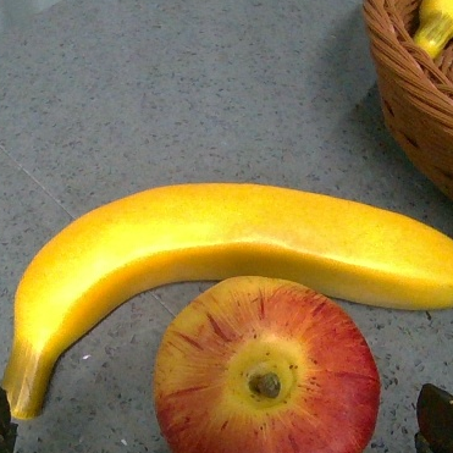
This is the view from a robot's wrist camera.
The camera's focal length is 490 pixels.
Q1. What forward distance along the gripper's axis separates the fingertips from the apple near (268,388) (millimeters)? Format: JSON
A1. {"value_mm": 22}

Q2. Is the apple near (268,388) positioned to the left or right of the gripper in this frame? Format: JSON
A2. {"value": "right"}

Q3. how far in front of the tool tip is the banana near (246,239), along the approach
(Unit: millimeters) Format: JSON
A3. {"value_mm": 92}

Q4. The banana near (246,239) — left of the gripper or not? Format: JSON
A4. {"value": false}

